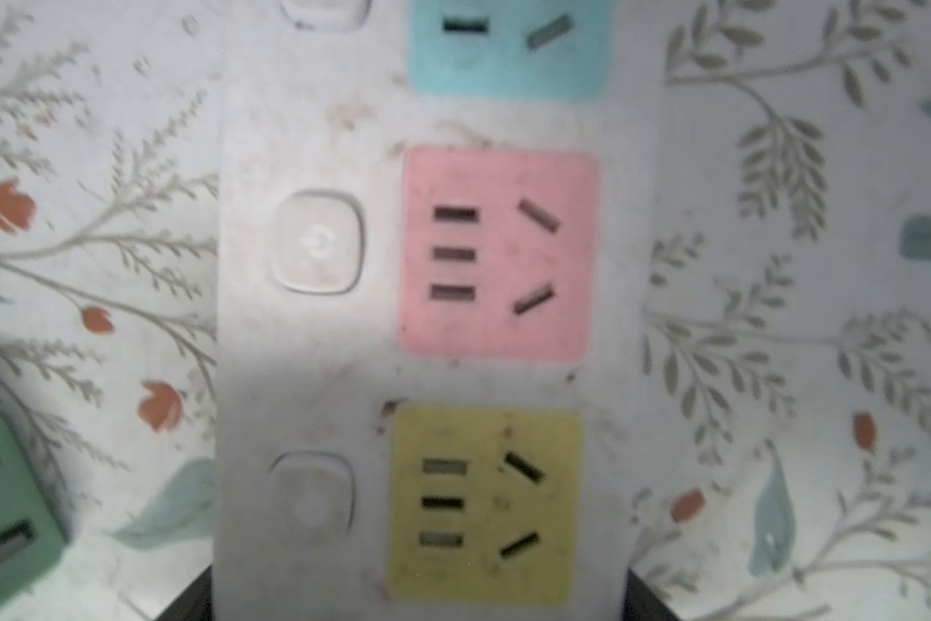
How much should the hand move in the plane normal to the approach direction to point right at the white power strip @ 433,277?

0.004 m to the right / 0.065 m up

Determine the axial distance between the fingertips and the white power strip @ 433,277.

0.008 m

